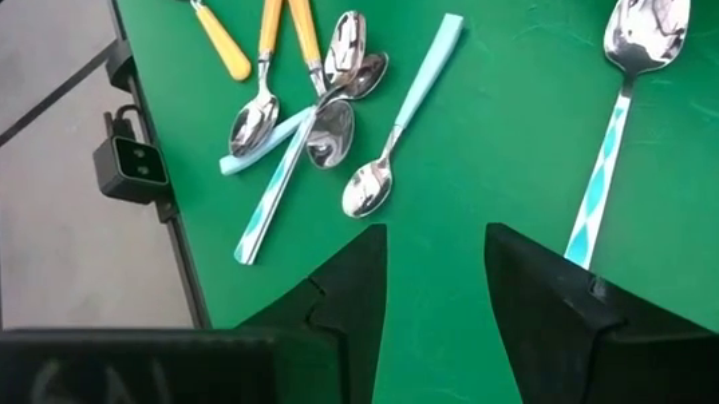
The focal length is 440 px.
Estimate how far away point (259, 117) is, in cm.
33.3
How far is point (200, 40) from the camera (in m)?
0.41
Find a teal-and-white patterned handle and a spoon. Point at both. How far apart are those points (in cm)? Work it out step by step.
Teal-and-white patterned handle: pixel (264, 212), depth ≈ 31.6 cm
Spoon: pixel (368, 187), depth ≈ 28.9 cm
Gap across the image ≈ 8.0 cm
Depth gap = 31.6 − 28.9 = 2.7 cm
Total distance = √(gap across the image² + depth gap²) = √(8.0² + 2.7²) = 8.4 cm
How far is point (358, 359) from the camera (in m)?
0.07
